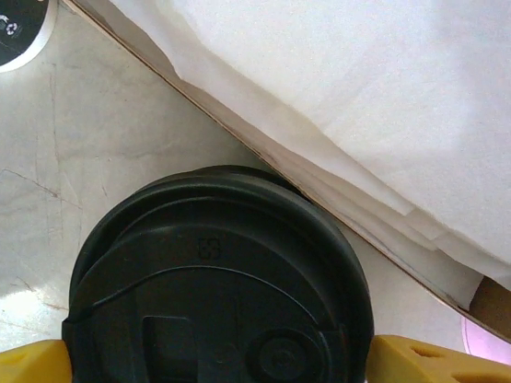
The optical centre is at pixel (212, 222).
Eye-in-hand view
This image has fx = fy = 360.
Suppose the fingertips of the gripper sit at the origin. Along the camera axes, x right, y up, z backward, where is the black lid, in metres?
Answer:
(0.000, 0.010, 0.006)
